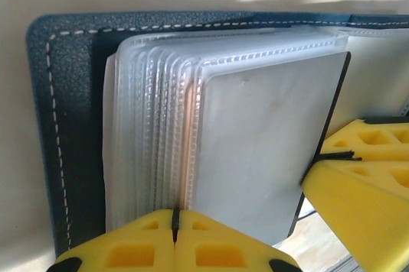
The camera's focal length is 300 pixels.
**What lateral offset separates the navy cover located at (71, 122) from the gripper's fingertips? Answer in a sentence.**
For the fingers to line up with the navy cover located at (71, 122), the hand should shift 2.5 cm left.

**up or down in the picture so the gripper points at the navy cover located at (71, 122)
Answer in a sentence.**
To aim directly at the navy cover located at (71, 122), the end effector must shift, in its own camera frame, up.

